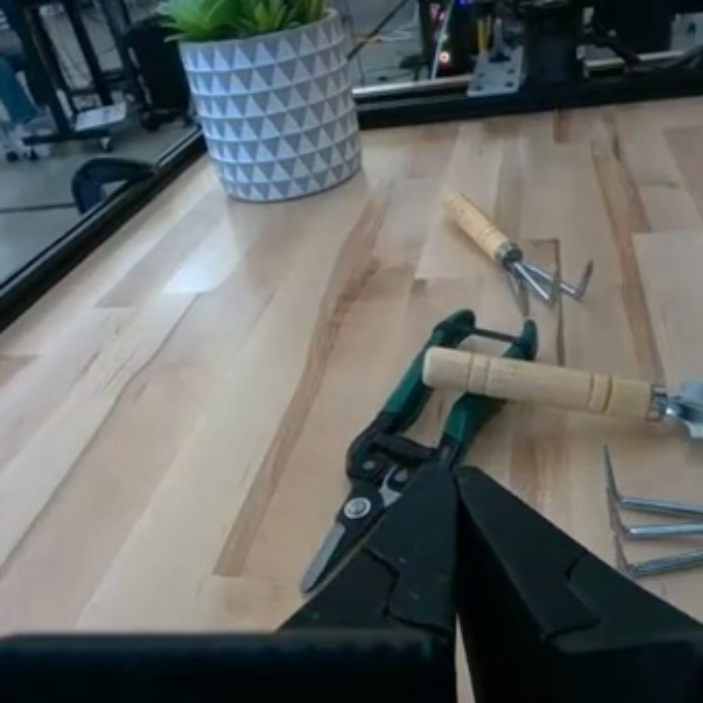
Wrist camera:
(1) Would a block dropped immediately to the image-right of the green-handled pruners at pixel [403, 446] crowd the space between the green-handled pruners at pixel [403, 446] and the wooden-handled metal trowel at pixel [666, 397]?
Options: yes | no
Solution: yes
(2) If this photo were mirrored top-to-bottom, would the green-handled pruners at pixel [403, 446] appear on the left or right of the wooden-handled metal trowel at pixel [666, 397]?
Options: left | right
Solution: left
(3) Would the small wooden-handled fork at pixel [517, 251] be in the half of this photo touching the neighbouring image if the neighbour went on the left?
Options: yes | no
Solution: no
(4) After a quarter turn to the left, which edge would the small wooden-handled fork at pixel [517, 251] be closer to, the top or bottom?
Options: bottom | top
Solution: top
